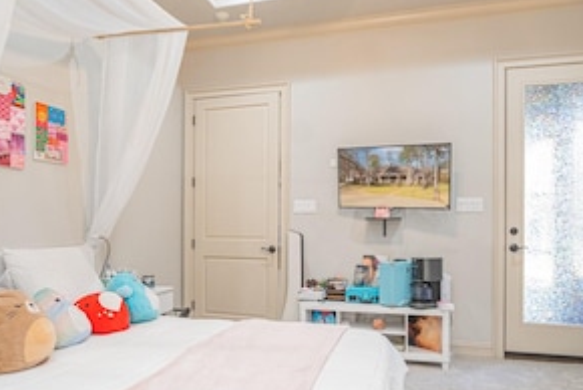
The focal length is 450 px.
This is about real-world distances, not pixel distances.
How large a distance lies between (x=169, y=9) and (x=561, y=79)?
322 cm

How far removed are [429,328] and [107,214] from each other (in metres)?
2.49

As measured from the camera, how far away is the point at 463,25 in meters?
3.92

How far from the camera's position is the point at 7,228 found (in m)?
2.45

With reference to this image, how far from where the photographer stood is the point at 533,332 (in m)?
3.63

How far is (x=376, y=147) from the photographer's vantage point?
12.9ft

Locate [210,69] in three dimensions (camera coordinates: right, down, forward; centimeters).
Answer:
(-81, -121, 449)

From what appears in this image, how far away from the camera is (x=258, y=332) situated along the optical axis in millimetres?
2160

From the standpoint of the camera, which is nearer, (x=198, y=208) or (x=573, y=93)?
(x=573, y=93)

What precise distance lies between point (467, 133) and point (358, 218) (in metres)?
1.14

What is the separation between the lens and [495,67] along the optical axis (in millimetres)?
3826

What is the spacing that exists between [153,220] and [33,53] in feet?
5.53

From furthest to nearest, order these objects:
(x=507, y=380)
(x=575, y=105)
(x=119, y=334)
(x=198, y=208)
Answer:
(x=198, y=208)
(x=575, y=105)
(x=507, y=380)
(x=119, y=334)

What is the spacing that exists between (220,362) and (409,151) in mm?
2686

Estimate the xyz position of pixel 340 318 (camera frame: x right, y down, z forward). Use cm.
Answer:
(40, 104, 369)

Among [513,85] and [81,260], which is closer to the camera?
[81,260]

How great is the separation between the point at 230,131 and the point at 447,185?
204 centimetres

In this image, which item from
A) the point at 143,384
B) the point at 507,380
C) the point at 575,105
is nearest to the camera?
the point at 143,384

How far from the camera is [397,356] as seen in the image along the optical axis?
2194 millimetres

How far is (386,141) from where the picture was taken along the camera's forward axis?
4020 mm

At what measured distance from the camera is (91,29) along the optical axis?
244 cm

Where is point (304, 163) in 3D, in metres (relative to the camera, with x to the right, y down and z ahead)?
(0.11, -0.26, 4.18)

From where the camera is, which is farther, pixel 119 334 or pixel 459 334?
pixel 459 334
